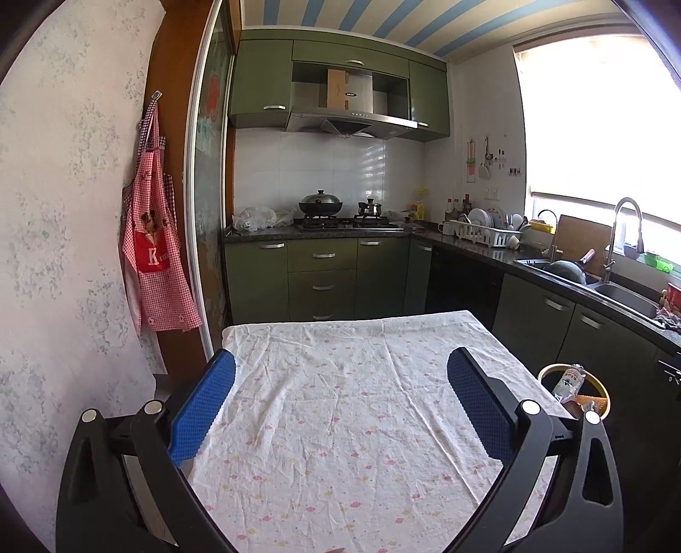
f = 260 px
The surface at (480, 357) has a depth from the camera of 1.6 ft.
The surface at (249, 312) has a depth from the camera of 5.5 ft.
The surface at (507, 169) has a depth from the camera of 4.6 ft.
